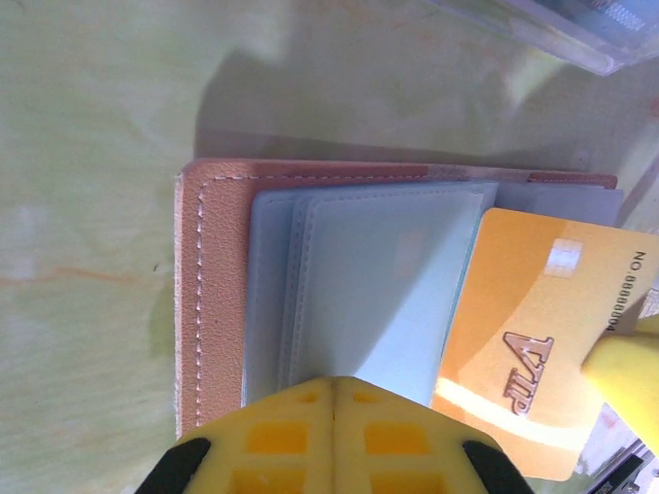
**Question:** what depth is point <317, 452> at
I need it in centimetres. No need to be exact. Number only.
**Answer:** 6

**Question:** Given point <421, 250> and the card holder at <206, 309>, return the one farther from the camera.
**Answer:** point <421, 250>

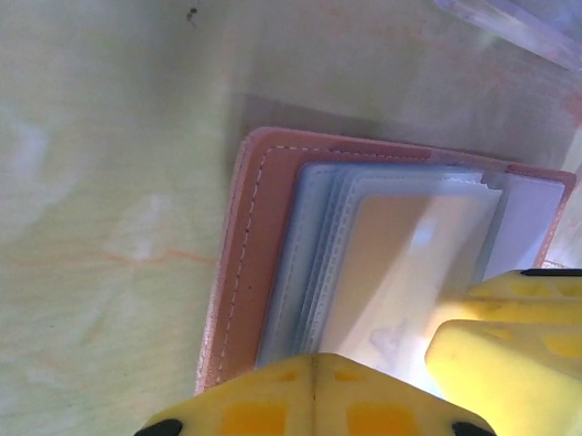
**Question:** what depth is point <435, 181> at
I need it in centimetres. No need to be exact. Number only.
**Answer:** 10

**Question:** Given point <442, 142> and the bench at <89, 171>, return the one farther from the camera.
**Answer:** point <442, 142>

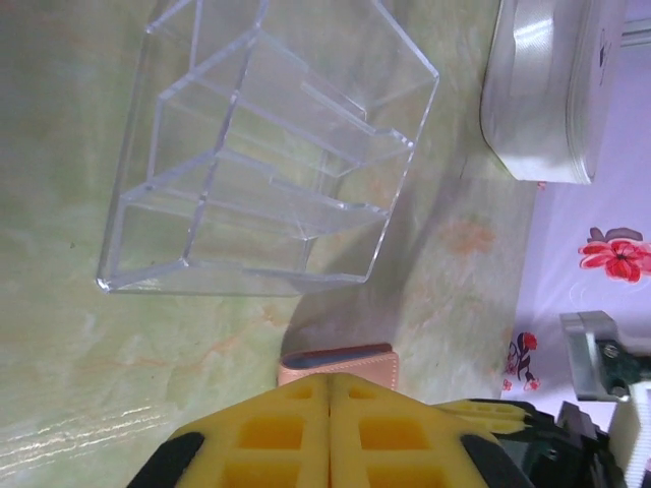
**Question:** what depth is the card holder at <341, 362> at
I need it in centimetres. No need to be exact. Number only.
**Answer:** 22

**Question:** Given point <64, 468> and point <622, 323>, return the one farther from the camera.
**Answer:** point <622, 323>

